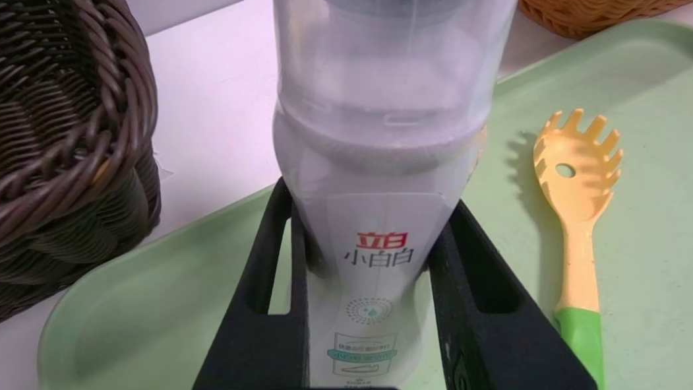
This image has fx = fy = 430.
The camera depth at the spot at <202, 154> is 23.8 cm.
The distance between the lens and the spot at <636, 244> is 19.9 cm.
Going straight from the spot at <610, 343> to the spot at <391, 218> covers 12.5 cm.
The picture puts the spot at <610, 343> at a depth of 17.7 cm.
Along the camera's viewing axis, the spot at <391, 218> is 11.8 cm out.
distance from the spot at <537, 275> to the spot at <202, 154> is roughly 18.3 cm
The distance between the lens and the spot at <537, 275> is 19.3 cm.
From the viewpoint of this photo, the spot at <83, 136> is 11.5 cm away.
